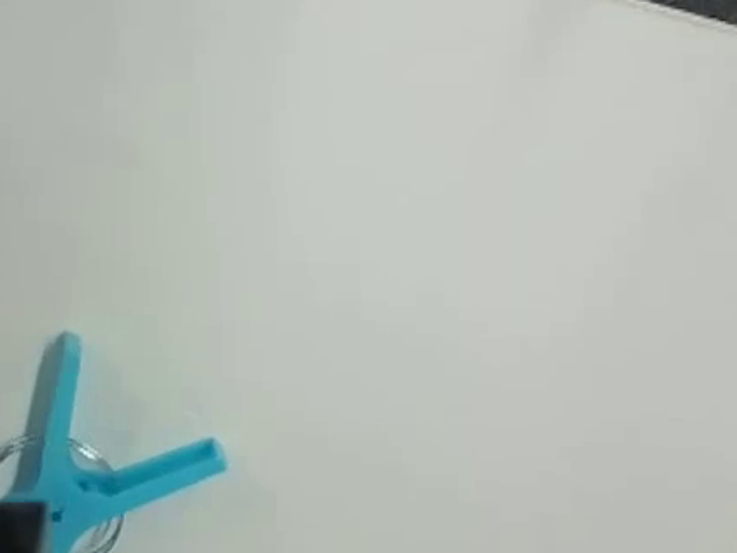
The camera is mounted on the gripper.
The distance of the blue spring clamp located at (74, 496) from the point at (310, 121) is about 0.167 meters.
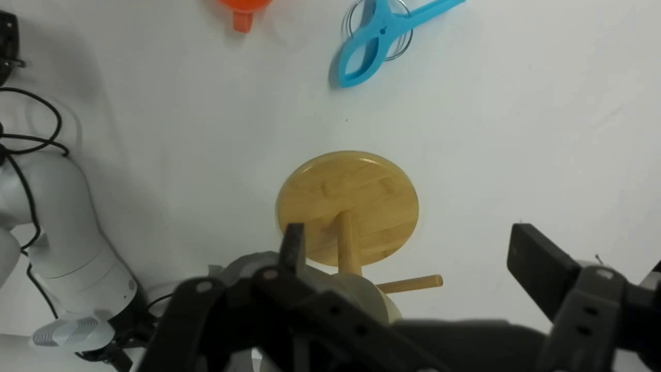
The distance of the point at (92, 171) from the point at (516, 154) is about 0.455 meters.
